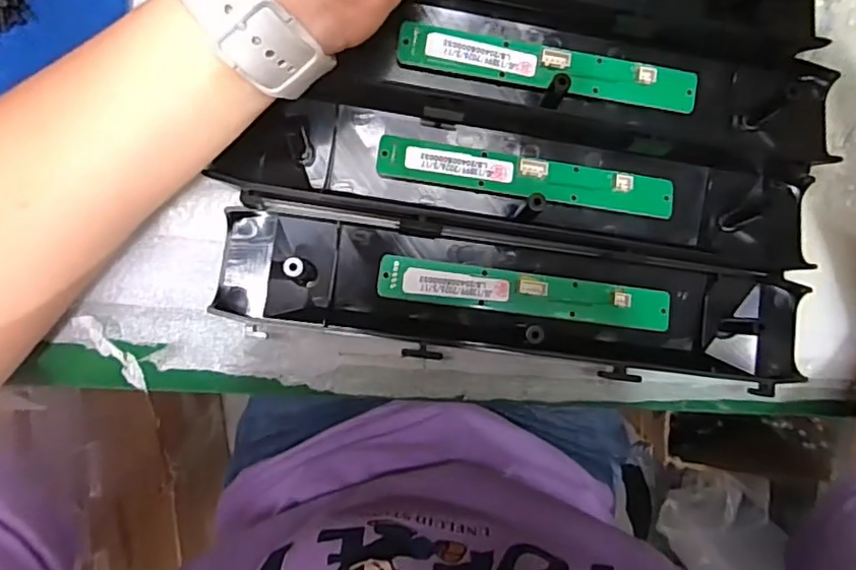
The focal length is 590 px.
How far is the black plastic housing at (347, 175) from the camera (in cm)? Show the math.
Endpoints: (239, 140), (800, 229)
Actual size ≈ 26.4 cm
Size in pixels = √((800 − 239)² + (229 − 140)²) = 568 px
Depth = focal length × actual size ÷ size in pixels = 590 × 26.4 ÷ 568 = 27.4 cm
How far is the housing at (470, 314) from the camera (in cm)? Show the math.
Endpoints: (220, 269), (791, 345)
Actual size ≈ 27.6 cm
Size in pixels = √((791 − 220)² + (345 − 269)²) = 576 px
Depth = focal length × actual size ÷ size in pixels = 590 × 27.6 ÷ 576 = 28.3 cm
